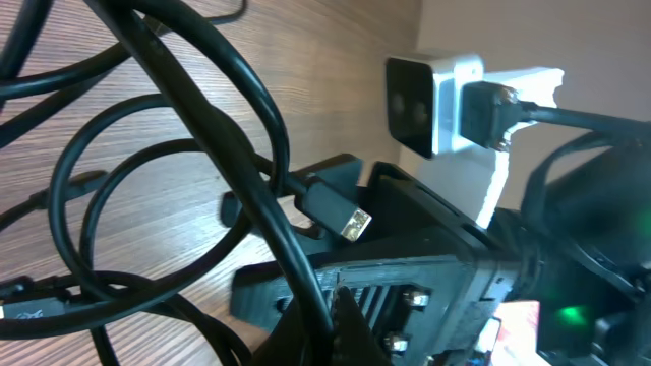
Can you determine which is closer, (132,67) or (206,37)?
(206,37)

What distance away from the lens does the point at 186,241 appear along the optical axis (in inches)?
13.01

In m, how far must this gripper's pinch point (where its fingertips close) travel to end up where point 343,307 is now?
0.021

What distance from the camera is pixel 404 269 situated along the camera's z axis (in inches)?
4.31

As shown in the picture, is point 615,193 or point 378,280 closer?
point 378,280

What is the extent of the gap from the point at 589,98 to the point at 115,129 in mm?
827

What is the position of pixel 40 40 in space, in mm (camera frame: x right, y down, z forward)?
(-172, -87, 197)

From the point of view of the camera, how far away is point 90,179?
23.8cm

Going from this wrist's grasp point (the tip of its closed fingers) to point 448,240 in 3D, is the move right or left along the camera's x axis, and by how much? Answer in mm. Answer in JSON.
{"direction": "right", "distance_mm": 45}

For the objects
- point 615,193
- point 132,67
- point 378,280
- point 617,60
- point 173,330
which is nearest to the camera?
point 378,280

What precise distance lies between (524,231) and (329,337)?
15.7 centimetres

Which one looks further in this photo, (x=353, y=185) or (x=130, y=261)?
(x=130, y=261)

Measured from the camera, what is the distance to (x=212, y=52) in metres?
0.068

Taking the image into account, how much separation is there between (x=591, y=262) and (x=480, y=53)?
714 millimetres

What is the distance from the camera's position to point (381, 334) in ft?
0.404

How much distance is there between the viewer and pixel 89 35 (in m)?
0.218

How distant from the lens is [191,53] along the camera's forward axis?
28.6 cm

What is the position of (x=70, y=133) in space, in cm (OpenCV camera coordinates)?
(-17.3, -3.4, 22.1)

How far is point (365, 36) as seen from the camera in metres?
0.561

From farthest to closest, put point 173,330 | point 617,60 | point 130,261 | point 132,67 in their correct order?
1. point 617,60
2. point 173,330
3. point 130,261
4. point 132,67

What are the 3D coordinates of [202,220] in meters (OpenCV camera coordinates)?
(-0.128, 0.038, 0.342)

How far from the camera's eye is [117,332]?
0.937 feet

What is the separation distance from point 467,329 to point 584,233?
0.078 metres

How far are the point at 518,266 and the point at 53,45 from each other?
0.281m

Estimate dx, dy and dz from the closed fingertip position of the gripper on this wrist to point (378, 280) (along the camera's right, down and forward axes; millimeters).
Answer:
(19, -1, 15)

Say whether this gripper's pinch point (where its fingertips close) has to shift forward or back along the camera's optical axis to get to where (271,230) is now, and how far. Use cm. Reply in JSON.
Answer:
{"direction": "back", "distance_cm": 3.2}

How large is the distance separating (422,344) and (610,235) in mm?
102
